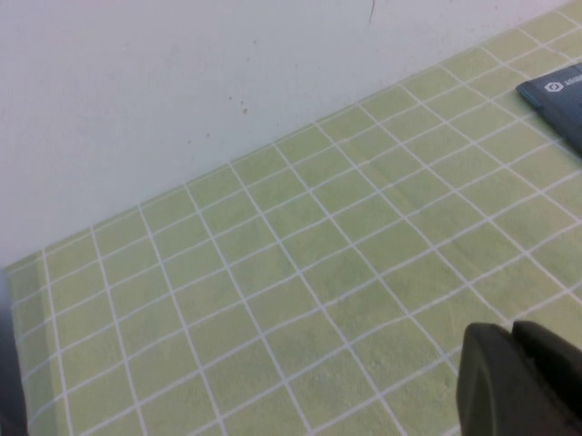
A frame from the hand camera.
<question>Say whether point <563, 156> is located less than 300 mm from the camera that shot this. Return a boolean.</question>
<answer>false</answer>
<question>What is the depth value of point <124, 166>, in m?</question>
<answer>0.536 m</answer>
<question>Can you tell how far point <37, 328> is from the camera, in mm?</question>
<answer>478 mm</answer>
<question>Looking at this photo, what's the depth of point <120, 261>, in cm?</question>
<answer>51.4 cm</answer>
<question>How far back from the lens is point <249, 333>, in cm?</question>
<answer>41.5 cm</answer>
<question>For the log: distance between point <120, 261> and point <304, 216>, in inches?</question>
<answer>7.0 in</answer>
